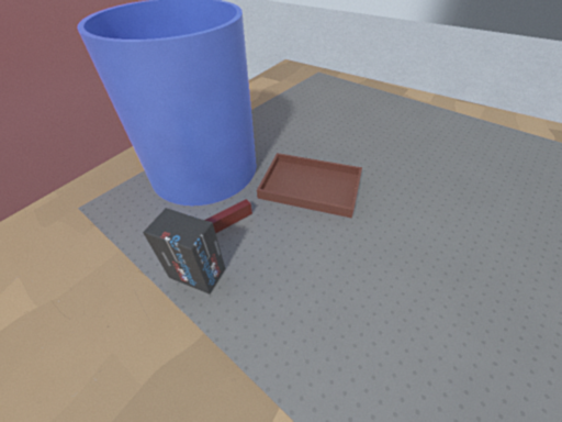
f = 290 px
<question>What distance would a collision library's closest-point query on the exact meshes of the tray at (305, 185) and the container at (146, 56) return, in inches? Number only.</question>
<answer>0.6</answer>
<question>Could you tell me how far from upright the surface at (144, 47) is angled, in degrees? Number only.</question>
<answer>1</answer>
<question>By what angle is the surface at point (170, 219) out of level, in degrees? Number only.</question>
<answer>0</answer>
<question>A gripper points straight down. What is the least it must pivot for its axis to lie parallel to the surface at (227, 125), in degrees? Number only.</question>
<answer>1</answer>
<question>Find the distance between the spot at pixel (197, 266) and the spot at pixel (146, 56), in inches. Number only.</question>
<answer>5.7</answer>
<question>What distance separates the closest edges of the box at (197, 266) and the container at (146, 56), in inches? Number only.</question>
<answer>2.4</answer>
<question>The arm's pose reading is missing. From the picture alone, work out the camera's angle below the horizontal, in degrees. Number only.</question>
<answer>47</answer>
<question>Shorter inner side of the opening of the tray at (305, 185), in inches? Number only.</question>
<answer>2.4</answer>
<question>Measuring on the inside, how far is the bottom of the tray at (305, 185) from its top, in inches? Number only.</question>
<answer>0.4</answer>
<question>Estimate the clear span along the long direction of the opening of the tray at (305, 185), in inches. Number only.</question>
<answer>3.7</answer>
